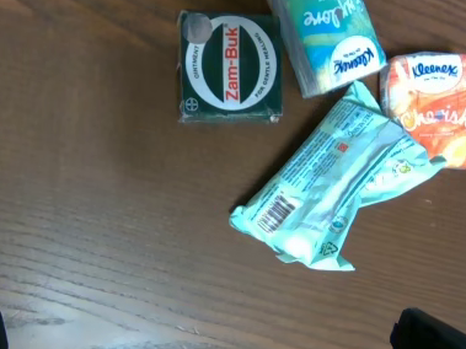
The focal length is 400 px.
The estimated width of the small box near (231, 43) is 6.1 centimeters.
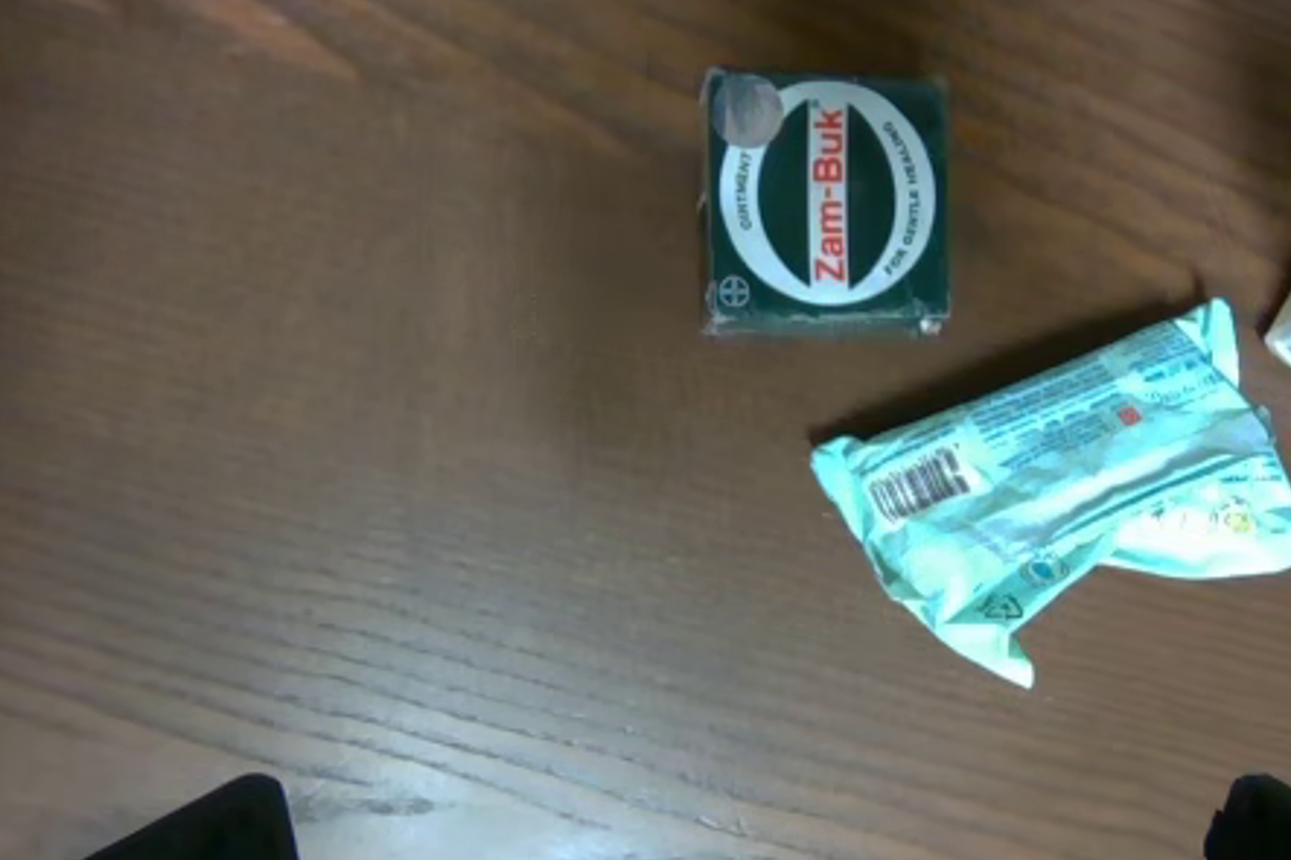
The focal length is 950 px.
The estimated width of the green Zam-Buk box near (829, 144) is 6.2 centimeters.
